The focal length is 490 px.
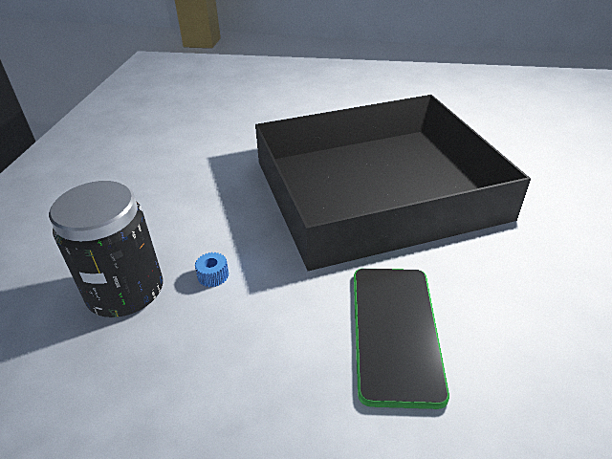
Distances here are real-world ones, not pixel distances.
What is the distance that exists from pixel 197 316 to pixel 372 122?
1.230 ft

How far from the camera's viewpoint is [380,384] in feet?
1.316

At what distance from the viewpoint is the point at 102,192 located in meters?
0.435

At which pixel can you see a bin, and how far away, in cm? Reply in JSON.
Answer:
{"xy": [382, 176], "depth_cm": 63.8}

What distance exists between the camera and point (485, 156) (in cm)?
59.6

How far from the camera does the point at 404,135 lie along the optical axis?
2.351 feet

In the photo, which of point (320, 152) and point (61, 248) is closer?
point (61, 248)

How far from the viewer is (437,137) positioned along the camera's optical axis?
0.695 metres

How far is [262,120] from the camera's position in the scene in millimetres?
769

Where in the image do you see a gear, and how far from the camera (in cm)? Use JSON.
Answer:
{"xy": [211, 269], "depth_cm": 49.2}

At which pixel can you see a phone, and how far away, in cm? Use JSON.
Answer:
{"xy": [397, 340], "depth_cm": 43.4}

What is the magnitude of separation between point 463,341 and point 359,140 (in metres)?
0.351

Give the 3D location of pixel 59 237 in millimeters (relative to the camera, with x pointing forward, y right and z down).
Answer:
(416, -209, 7)

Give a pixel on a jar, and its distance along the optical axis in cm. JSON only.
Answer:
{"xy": [107, 248], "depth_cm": 41.3}

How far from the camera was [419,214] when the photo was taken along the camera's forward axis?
1.679ft

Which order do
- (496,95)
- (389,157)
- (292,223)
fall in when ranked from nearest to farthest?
1. (292,223)
2. (389,157)
3. (496,95)

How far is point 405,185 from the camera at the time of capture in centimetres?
62.0

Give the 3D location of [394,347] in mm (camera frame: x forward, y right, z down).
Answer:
(429, 77, 103)

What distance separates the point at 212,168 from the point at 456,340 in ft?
1.281

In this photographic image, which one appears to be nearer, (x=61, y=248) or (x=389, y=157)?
(x=61, y=248)

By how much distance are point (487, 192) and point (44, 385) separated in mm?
462
